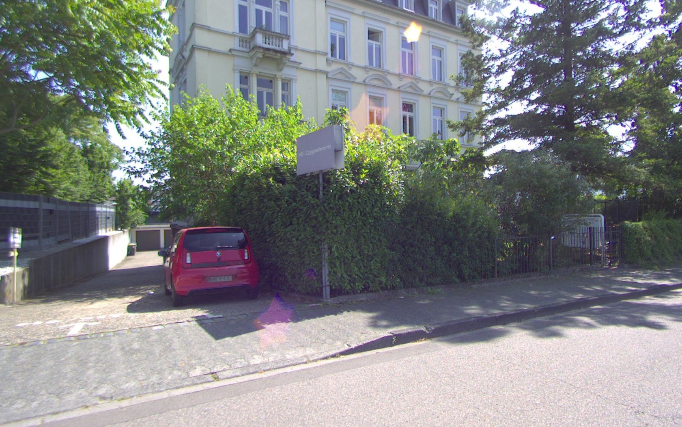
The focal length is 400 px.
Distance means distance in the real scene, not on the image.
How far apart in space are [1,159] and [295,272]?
1619 centimetres

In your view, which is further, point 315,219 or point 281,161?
point 281,161

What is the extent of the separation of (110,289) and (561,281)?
11.6 m

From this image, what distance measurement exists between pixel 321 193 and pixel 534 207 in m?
6.46

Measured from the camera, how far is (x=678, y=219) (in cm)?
1528

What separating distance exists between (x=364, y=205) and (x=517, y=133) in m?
11.8

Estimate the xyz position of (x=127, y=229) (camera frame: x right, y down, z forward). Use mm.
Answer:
(-22217, 1599, 41391)

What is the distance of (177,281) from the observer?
712 centimetres

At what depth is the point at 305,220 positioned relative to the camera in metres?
7.30

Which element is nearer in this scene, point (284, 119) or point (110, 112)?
point (110, 112)

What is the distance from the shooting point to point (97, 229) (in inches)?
1056

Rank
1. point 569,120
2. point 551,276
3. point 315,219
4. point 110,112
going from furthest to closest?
point 569,120 > point 551,276 > point 110,112 > point 315,219

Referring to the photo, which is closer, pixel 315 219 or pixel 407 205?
pixel 315 219

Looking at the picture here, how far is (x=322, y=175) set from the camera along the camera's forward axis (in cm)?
723

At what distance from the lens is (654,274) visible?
414 inches

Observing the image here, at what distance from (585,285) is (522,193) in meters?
2.51

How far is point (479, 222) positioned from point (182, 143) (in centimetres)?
930

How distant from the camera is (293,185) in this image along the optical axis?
303 inches

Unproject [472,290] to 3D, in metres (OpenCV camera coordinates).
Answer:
(2.68, 1.51, 8.16)

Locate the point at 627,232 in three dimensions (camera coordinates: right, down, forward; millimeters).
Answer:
(9168, 582, 12877)

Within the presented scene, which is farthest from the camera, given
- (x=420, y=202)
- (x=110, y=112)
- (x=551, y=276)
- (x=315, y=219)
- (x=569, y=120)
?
(x=569, y=120)

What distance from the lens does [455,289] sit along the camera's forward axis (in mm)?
8218

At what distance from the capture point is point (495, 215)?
34.8 ft
